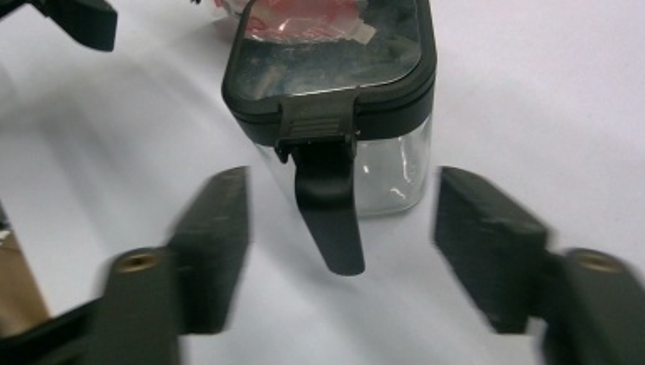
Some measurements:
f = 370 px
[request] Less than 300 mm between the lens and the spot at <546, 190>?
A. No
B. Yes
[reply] B. Yes
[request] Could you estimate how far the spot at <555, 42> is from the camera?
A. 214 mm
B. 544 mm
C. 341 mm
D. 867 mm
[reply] A. 214 mm
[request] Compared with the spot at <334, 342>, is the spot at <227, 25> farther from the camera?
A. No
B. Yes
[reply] B. Yes
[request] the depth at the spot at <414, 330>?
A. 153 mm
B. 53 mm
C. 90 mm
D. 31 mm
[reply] A. 153 mm
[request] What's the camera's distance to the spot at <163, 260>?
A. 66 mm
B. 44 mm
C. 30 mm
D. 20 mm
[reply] A. 66 mm
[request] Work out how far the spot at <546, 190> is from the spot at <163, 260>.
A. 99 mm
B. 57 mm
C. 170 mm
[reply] C. 170 mm
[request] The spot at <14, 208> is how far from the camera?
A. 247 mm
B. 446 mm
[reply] A. 247 mm
